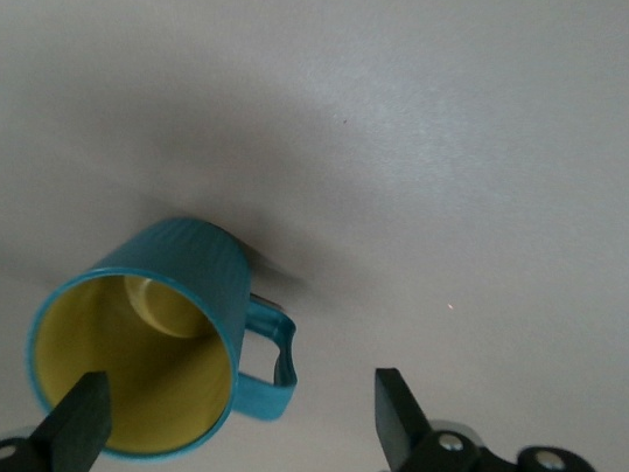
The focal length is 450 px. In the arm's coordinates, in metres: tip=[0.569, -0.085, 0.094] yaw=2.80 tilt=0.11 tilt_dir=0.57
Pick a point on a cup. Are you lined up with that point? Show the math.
Cup: at (159, 316)
Going straight down, the gripper lands at: (248, 349)
Gap right in the picture ~ -0.059 m
Gap up in the picture ~ -0.018 m (measured parallel to the ground, though from here the point appears above the landing spot)
Picture right, in the arm's axes = (cos(yaw), sin(yaw)) = (cos(2.80), sin(2.80)) = (-0.942, 0.335)
Picture up, in the arm's axes = (-sin(yaw), cos(yaw)) = (-0.335, -0.942)
Move = gap right * picture right + gap up * picture up = -0.059 * (-0.942, 0.335) + (-0.018) * (-0.335, -0.942) = (0.062, -0.003) m
Goal = tip + move = (0.569, -0.085) + (0.062, -0.003) = (0.631, -0.088) m
Distance to move = sqrt(0.062**2 + (-0.003)**2) = 0.062 m
Lined up (within 0.02 m)? 0.062 >= 0.02, so no
